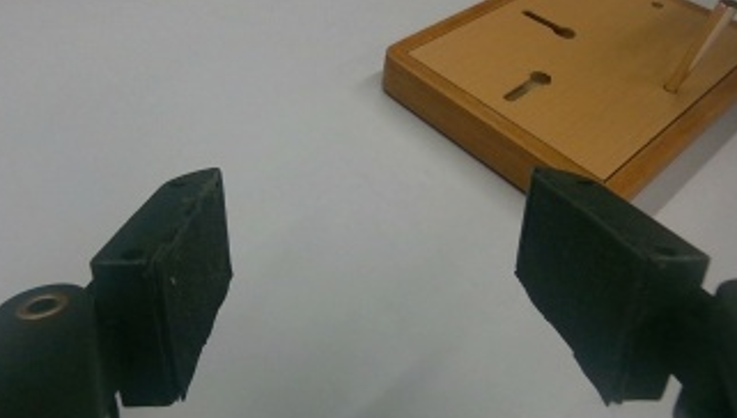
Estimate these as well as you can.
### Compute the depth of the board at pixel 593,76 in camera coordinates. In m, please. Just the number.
0.233

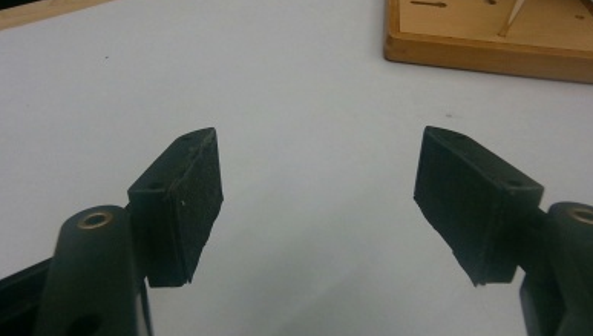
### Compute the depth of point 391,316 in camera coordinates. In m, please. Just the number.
0.145

